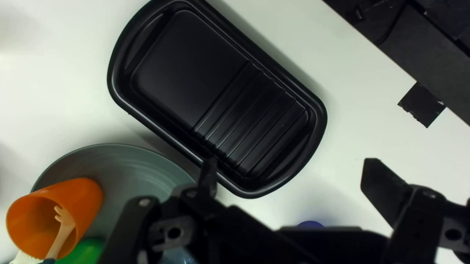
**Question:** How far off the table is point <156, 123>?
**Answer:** 27 millimeters

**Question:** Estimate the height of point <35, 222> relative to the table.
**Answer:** 58 millimeters

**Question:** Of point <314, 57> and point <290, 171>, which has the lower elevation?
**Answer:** point <314, 57>

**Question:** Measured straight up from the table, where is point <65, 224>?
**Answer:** 51 millimeters

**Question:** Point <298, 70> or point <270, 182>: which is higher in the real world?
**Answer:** point <270, 182>

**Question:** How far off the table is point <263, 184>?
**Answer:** 22 millimeters

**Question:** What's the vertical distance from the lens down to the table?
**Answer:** 344 millimeters

